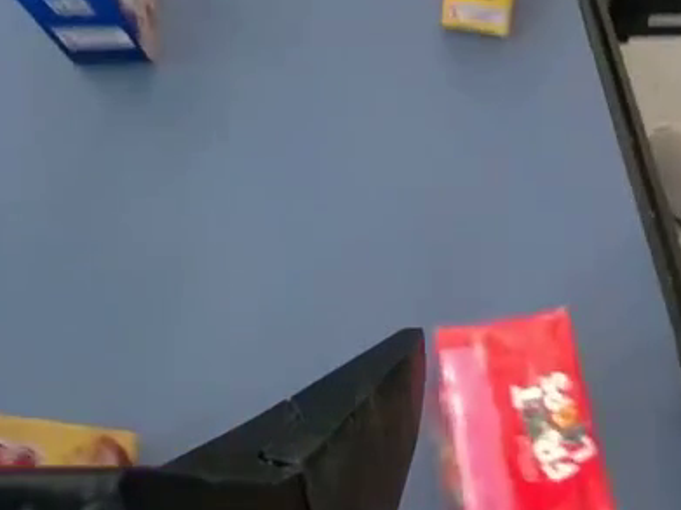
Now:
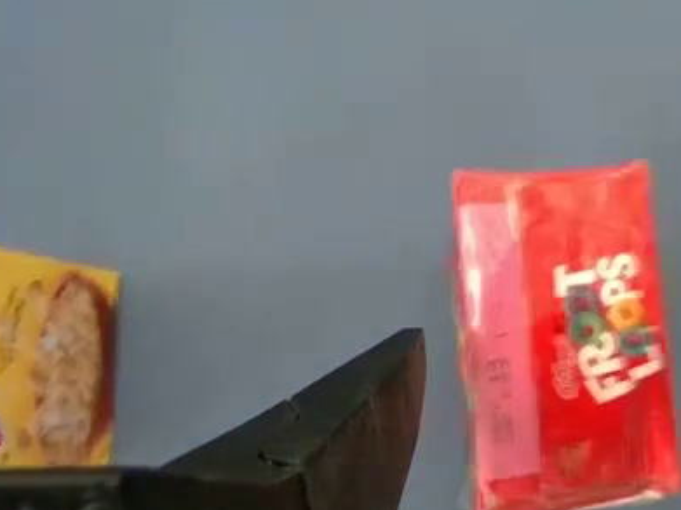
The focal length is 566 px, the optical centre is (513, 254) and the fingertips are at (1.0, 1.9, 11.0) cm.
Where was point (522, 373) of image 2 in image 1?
[497, 466]
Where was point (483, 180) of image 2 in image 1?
[456, 331]
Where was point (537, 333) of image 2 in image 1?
[504, 436]
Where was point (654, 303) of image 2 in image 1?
[583, 406]
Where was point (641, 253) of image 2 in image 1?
[570, 371]
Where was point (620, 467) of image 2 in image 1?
out of view
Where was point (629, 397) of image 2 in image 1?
[575, 476]
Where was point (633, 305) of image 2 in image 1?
[569, 409]
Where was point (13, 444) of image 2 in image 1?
out of view
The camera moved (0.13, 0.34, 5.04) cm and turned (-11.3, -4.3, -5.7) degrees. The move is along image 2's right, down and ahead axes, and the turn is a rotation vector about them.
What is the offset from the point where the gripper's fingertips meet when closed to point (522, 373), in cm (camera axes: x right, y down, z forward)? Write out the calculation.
Same point in image 1: (497, 466)
Lens distortion: small
With the camera's turn undone = (497, 466) rotated by (11.3, 4.3, 5.7) degrees = (525, 346)
Parallax in y = 346 - 373 = -27 px
Pixels from centre = 346 - 254 = 92 px
Depth = (focal length * move down - pixels from centre * move ahead) / parallax = (566 * 0.34 - 92 * 5.04) / (-27) = (192.44 - 463.68) / (-27) = -271.24 / (-27) = 10.0 cm
Right of the camera = (x - centre x) * depth / focal length = (522 - 513) * 10.0 / 566 = 0.2 cm
Down from the camera = (y - centre y) * depth / focal length = (373 - 254) * 10.0 / 566 = 2.1 cm
Offset = (right, down, depth) - fingertips = (0.2, 2.1, 10.0) - (1.0, 1.9, 11.0) = (-0.8, 0.2, -1.0) cm
Between the fingers? yes
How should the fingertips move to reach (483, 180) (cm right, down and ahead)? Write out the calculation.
Same point in image 1: (456, 331)
Lens distortion: small
With the camera's turn undone = (456, 331) rotated by (11.3, 4.3, 5.7) degrees = (497, 215)
Parallax in y = 215 - 180 = 35 px
Pixels from centre = 215 - 254 = -39 px
Depth = (focal length * move down - pixels from centre * move ahead) / parallax = (566 * 0.34 - (-39) * 5.04) / 35 = (192.44 - (-196.56)) / 35 = 389 / 35 = 11.1 cm
Right of the camera = (x - centre x) * depth / focal length = (483 - 513) * 11.1 / 566 = -0.6 cm
Down from the camera = (y - centre y) * depth / focal length = (180 - 254) * 11.1 / 566 = -1.5 cm
Offset = (right, down, depth) - fingertips = (-0.6, -1.5, 11.1) - (1.0, 1.9, 11.0) = (-1.6, -3.4, 0.1) cm
Between the fingers? no
